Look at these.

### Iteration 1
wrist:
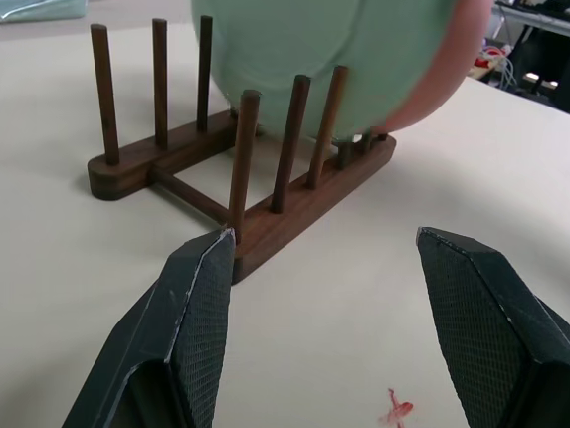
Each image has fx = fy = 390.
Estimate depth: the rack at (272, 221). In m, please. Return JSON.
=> {"result_m": 0.216}
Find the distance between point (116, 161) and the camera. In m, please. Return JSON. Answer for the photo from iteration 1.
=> {"result_m": 0.233}
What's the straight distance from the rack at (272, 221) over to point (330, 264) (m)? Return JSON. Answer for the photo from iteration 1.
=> {"result_m": 0.041}

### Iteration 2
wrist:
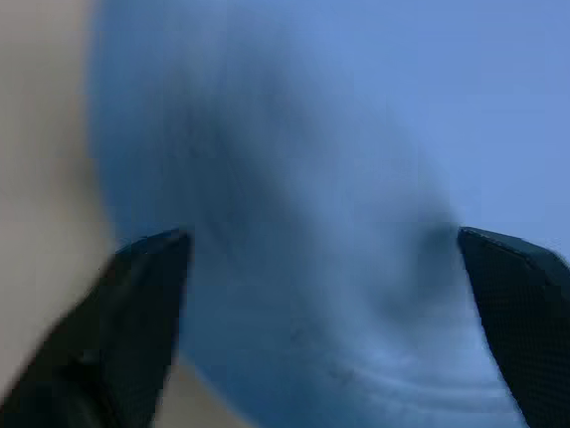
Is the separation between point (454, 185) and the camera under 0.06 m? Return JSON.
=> {"result": false}
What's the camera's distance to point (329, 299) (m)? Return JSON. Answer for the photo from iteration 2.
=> {"result_m": 0.104}
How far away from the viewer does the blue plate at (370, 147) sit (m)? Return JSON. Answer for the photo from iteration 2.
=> {"result_m": 0.103}
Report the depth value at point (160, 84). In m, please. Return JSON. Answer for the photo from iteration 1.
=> {"result_m": 0.237}
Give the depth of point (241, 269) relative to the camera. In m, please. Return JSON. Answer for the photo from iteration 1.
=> {"result_m": 0.195}
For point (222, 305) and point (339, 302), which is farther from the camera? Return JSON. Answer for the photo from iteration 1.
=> {"result": "point (339, 302)"}
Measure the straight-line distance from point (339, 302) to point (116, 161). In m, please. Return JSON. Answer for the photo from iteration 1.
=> {"result_m": 0.152}
